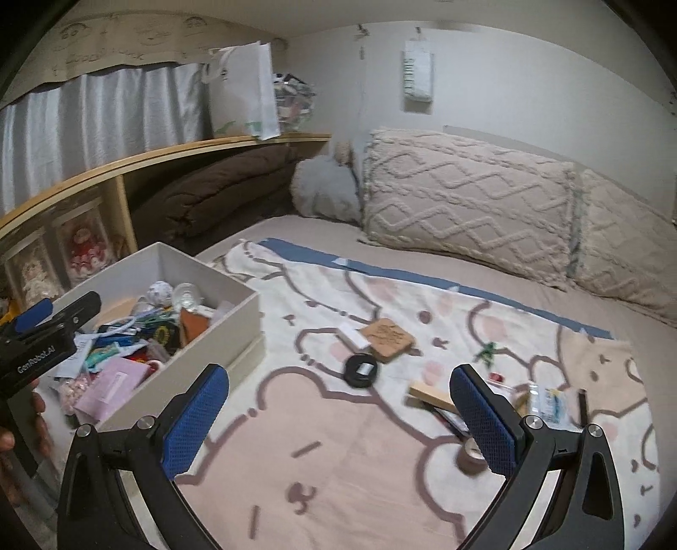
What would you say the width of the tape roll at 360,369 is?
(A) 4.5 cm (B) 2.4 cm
(A) 4.5 cm
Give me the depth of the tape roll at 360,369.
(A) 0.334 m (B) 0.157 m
(A) 0.334 m
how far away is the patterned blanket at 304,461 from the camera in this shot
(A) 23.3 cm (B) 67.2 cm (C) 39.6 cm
(A) 23.3 cm
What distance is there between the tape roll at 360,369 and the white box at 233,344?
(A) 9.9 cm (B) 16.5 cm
(B) 16.5 cm
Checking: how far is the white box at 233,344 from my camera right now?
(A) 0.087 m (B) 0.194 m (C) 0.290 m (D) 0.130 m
(C) 0.290 m
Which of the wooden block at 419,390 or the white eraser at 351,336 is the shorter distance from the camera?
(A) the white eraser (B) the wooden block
(B) the wooden block
